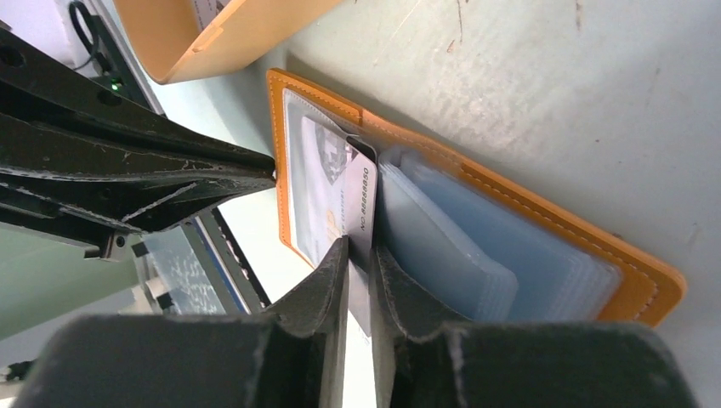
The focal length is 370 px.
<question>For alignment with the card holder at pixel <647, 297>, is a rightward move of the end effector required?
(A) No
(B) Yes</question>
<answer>B</answer>
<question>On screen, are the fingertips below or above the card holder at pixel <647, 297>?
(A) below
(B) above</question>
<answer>B</answer>
